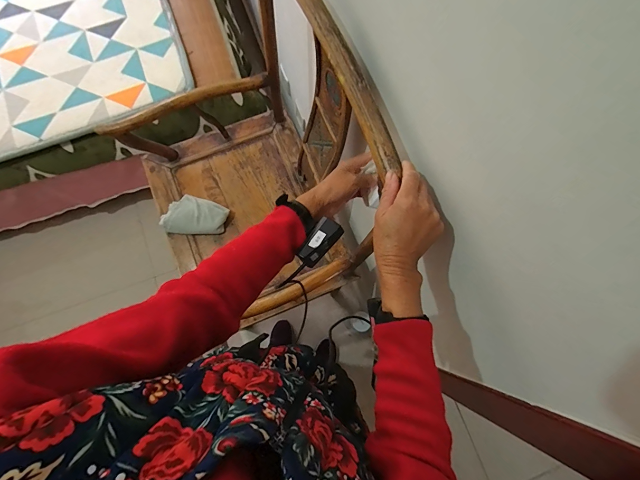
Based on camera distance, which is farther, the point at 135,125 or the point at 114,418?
the point at 135,125

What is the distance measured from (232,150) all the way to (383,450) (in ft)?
2.877

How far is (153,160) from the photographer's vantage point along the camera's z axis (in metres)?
0.955

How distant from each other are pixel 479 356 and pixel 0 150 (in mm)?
1423

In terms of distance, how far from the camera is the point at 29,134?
1022 mm

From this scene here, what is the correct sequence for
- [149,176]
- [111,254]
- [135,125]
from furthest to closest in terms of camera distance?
[111,254] → [149,176] → [135,125]

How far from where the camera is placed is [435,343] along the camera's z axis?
63.6 cm

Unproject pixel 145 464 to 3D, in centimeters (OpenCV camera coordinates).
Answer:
(-10.2, 13.1, 18.9)

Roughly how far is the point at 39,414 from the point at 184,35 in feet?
4.089

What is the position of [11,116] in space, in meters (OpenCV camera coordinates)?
(-0.991, -0.396, 1.042)

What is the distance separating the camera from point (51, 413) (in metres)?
0.180

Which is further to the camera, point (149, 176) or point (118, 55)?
point (118, 55)

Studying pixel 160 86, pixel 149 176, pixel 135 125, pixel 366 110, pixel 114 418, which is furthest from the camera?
pixel 160 86

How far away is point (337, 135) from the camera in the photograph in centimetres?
62.3

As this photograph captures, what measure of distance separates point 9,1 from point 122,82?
50.1cm

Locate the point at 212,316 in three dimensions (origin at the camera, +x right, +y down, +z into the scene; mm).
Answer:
(-113, 80, 341)

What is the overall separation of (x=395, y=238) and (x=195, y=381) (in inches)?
9.88

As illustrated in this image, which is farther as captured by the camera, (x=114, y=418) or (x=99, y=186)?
(x=99, y=186)

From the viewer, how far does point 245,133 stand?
39.26 inches

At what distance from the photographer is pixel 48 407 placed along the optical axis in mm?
182

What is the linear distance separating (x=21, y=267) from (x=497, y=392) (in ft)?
6.344

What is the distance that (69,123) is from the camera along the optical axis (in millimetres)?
1049

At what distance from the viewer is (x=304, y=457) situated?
0.224 m
